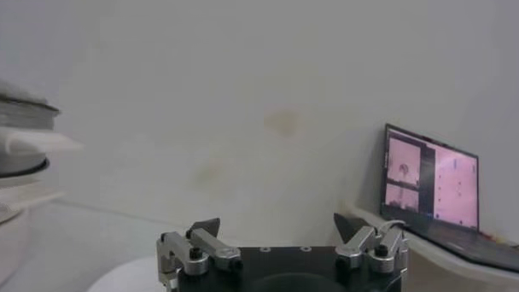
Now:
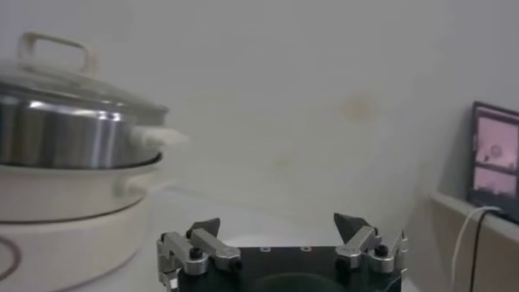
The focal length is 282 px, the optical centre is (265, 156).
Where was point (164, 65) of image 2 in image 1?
[74, 64]
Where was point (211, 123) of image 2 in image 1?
[128, 132]
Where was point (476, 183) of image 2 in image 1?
[387, 199]
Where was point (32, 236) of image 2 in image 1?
out of view
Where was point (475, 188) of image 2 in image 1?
[386, 203]
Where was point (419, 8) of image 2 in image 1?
[340, 35]
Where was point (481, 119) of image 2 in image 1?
[391, 140]
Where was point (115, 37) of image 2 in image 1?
[10, 26]
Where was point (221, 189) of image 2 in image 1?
[137, 205]
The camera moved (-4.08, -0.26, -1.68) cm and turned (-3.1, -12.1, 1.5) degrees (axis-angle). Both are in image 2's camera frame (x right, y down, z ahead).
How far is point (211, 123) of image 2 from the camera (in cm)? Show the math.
In image 1: (128, 132)
Lens distortion: small
Without the rotation = (128, 132) rotated by (3.1, 12.1, -1.5) degrees = (194, 121)
Shift in x = 194 - 211 = -17 px
Pixels from centre = 194 - 265 = -71 px
Depth = (focal length * move right - pixels from centre * move ahead) / shift = (282 * (-4.08) - (-71) * (-1.68)) / (-17) = (-1150.56 - 119.28) / (-17) = -1269.84 / (-17) = 74.7 cm
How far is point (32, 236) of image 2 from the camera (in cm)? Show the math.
In image 1: out of view, so can't triangulate
Depth: about 27.9 cm
